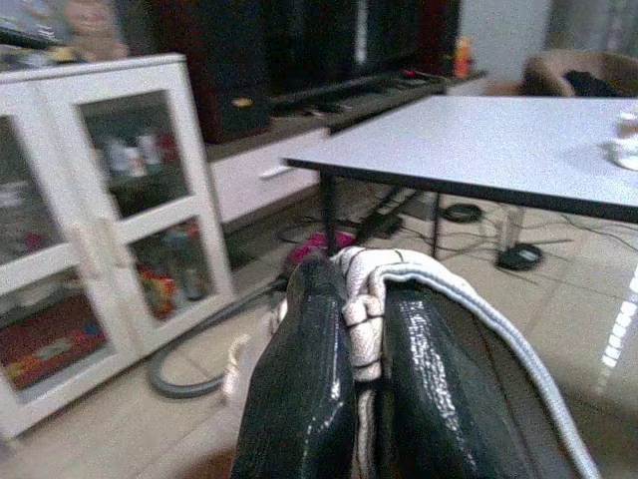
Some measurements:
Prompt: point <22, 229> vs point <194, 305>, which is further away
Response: point <194, 305>

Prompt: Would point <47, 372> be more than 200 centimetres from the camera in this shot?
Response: no

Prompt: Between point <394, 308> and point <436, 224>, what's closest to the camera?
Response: point <394, 308>

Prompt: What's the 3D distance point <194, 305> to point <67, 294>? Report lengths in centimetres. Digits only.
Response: 34.8

